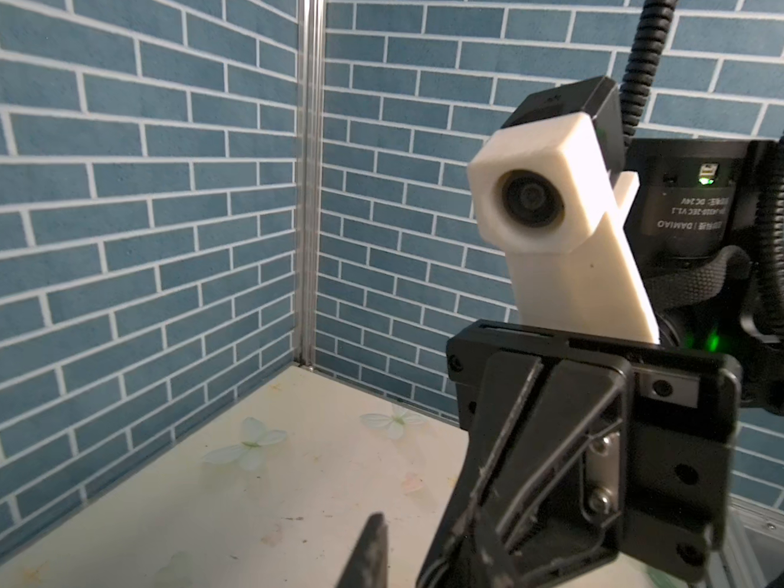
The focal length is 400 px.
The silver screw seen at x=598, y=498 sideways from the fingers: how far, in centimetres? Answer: 5.5 centimetres right, approximately.
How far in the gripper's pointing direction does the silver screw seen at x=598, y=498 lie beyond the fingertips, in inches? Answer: Around 0.8 inches forward.
